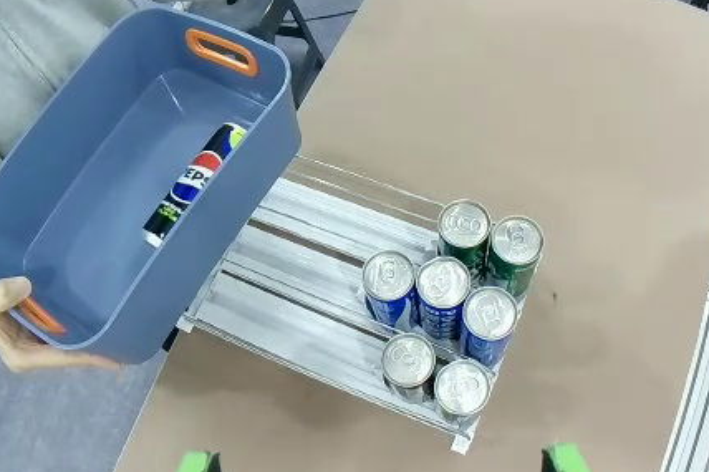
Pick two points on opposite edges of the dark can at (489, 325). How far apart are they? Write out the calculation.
Real size ~ 4.8 cm
Edge pixels: (463, 316), (511, 334)
Size in the image = sqrt((511 - 463)**2 + (334 - 316)**2) = 51 px
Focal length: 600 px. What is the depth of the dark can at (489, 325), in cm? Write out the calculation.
Depth = focal length * real size / size in the image = 600 * 4.8 / 51 = 56.5 cm
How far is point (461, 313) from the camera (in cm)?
56.9
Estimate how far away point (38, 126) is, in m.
0.463
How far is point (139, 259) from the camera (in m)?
0.496
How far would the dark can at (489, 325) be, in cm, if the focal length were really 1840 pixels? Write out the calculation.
Depth = focal length * real size / size in the image = 1840 * 4.8 / 51 = 173.2 cm
